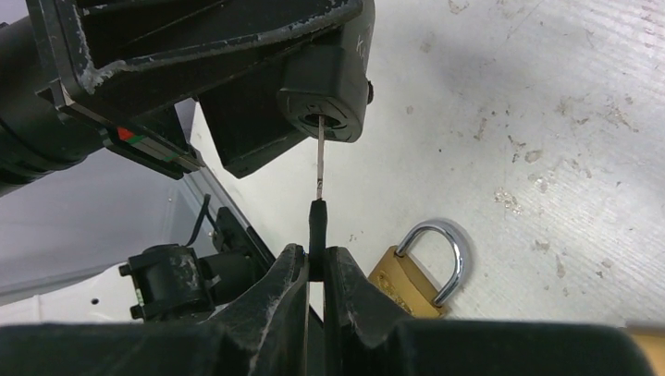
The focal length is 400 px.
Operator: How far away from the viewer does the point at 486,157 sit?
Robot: 26.9 centimetres
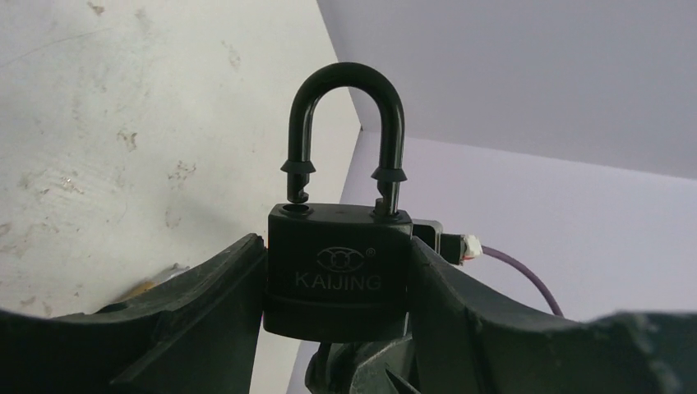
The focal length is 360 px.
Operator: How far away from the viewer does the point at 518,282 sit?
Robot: 78.4 centimetres
